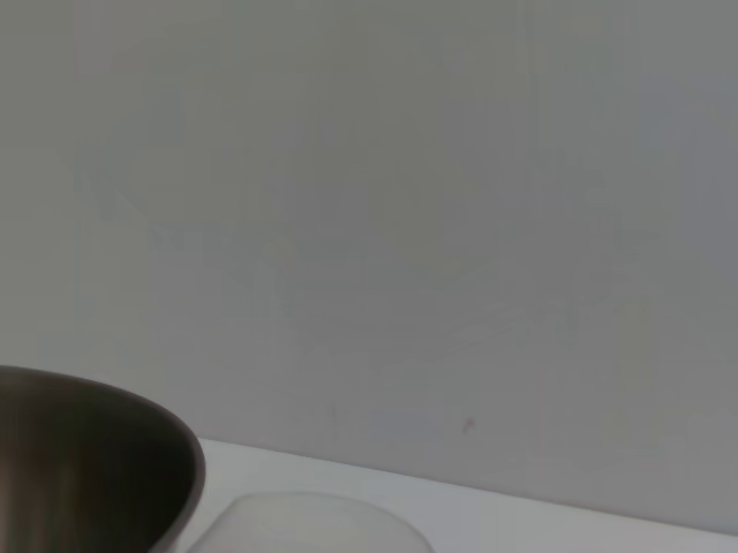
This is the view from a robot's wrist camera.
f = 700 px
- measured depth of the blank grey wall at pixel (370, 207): 40.6 cm
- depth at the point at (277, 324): 44.0 cm
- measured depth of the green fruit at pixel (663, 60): Not in view
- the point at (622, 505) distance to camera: 41.6 cm
